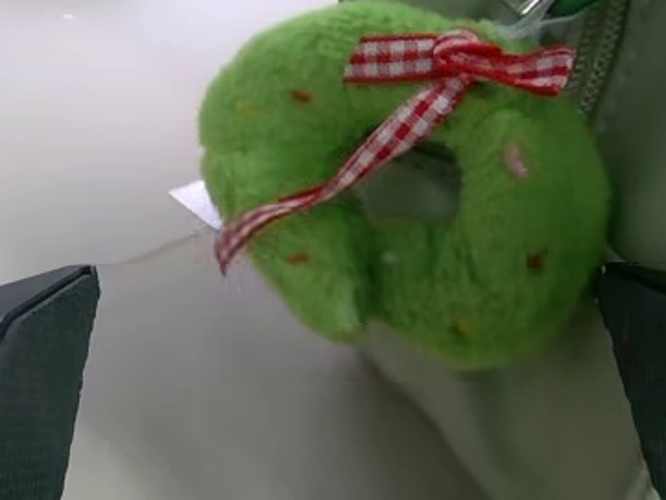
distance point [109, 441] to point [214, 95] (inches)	3
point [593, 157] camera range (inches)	4
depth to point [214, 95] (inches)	5
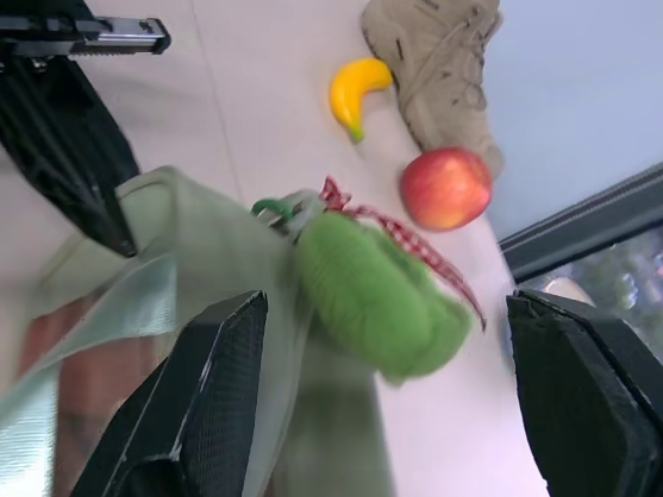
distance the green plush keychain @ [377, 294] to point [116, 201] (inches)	4
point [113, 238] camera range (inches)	6
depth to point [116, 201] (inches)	6
